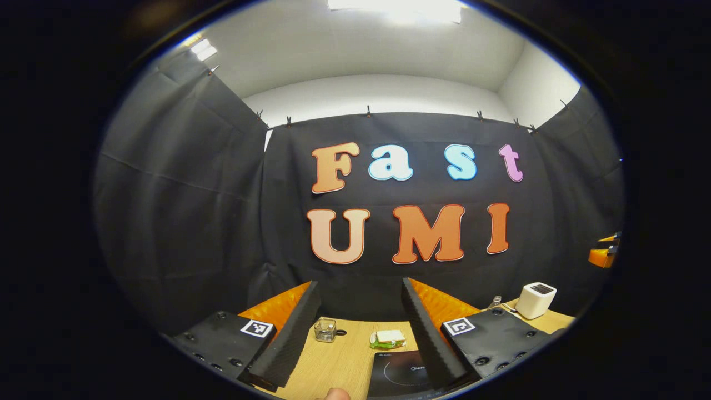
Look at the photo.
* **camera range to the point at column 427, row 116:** 844 mm.
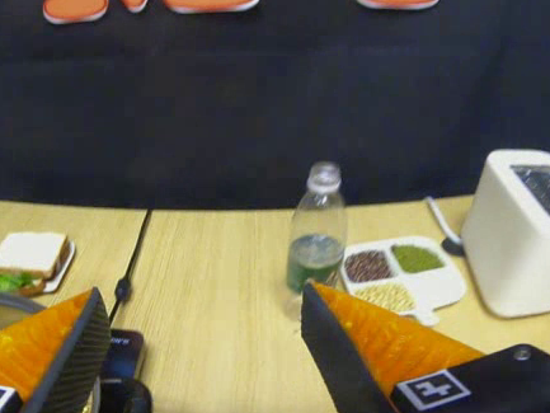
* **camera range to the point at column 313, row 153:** 685 mm.
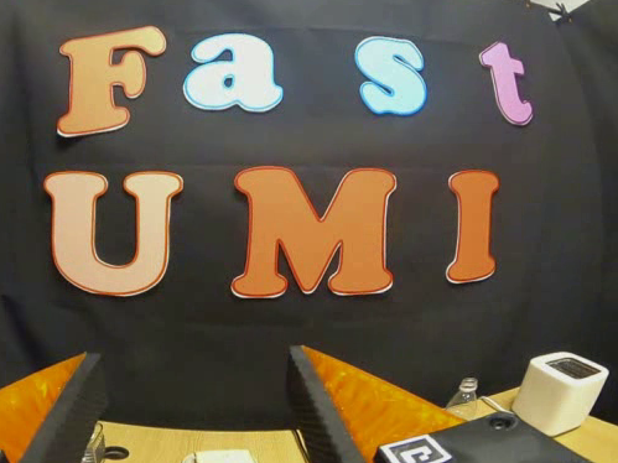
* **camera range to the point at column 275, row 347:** 807 mm.
